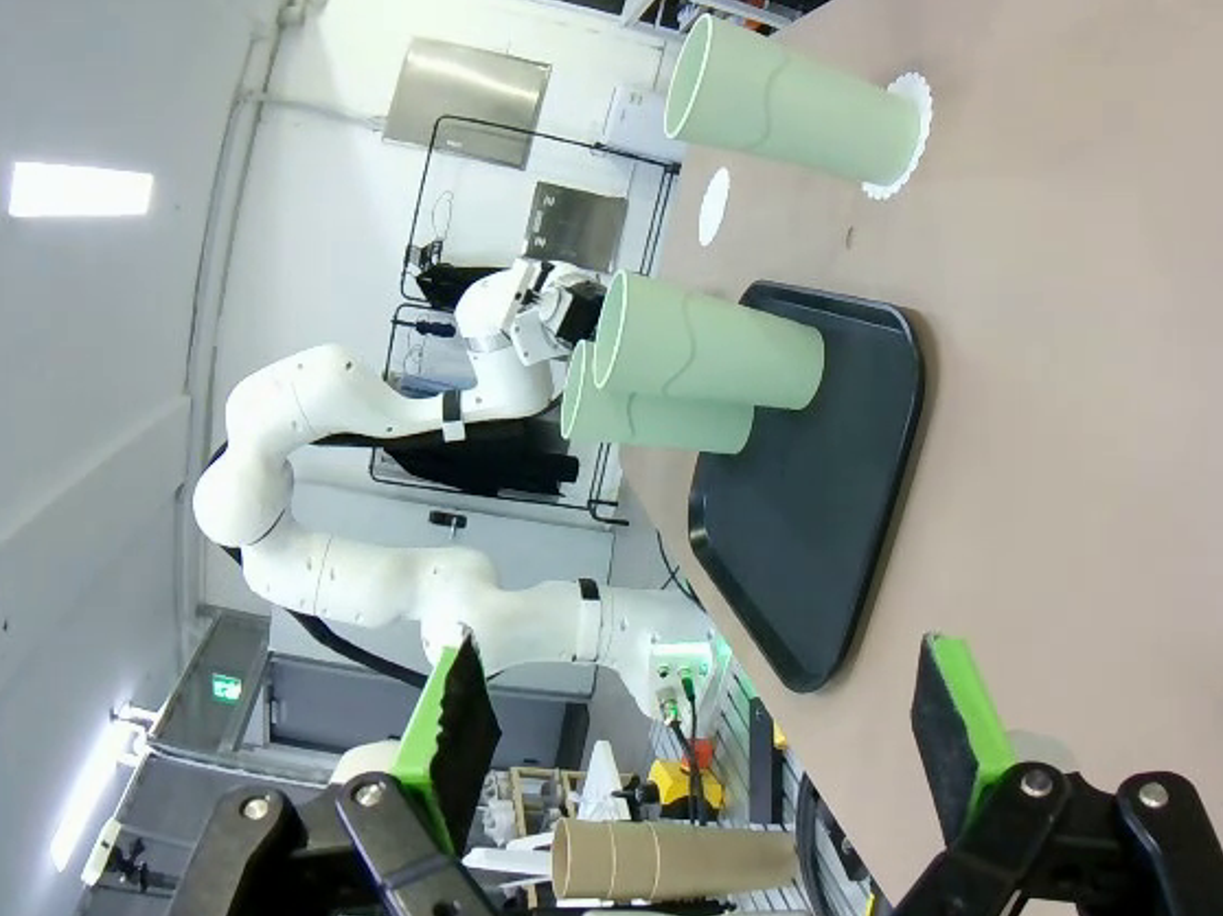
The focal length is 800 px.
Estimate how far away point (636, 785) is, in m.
1.016
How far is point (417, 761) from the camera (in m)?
0.101
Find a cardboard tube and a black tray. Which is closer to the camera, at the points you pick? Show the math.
Cardboard tube: pixel (654, 860), depth ≈ 70.6 cm
Black tray: pixel (792, 513), depth ≈ 59.0 cm
Comparison: 59.0 < 70.6
Answer: black tray
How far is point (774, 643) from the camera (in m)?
0.572
